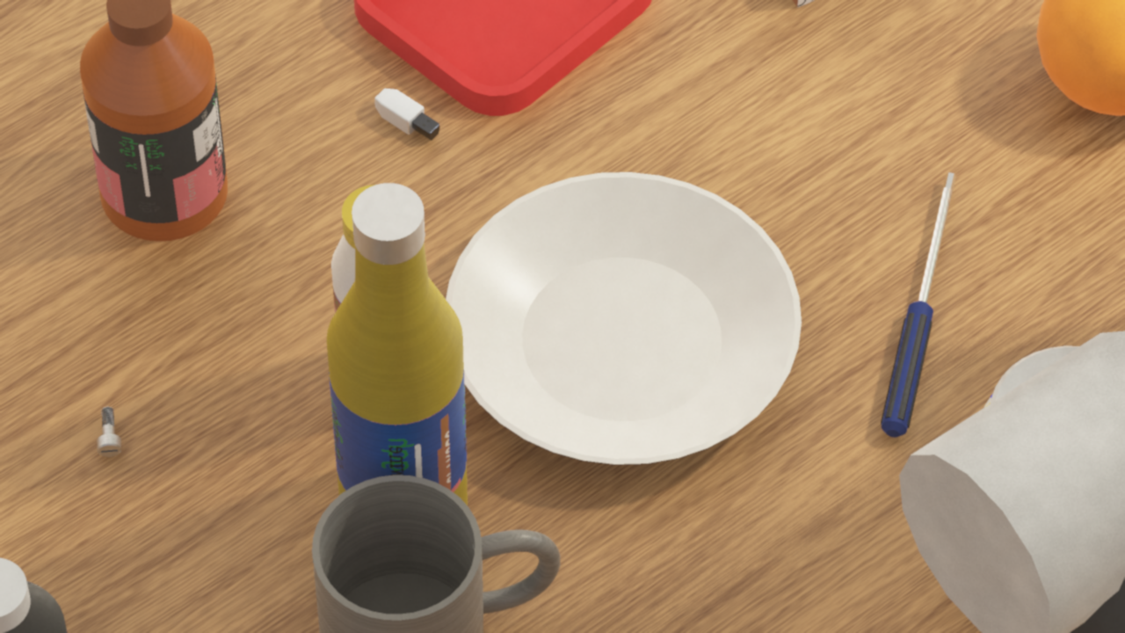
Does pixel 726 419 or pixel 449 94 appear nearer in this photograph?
pixel 726 419

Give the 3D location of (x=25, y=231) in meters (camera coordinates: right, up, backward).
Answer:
(-0.266, 0.042, -1.795)

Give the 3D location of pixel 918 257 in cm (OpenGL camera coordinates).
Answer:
(17.6, 2.9, -179.0)

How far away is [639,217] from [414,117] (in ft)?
0.42

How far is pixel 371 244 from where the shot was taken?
1.51 meters

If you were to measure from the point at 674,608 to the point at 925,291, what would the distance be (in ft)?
0.70

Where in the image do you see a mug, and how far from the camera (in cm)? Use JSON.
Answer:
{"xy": [414, 561], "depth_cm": 167.0}

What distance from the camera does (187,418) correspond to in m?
1.73

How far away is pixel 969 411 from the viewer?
1.74m

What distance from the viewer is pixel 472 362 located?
5.669 feet

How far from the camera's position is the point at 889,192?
181.3cm

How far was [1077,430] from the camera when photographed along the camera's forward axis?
4.373 feet

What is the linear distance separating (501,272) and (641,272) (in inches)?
2.73

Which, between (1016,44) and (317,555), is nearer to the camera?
(317,555)

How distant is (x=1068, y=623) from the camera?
1334 millimetres

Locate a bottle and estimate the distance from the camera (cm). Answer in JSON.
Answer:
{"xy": [154, 121], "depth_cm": 171.5}

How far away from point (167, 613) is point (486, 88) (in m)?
0.33

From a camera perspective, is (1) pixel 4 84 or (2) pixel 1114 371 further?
(1) pixel 4 84

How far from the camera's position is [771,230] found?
5.902 ft
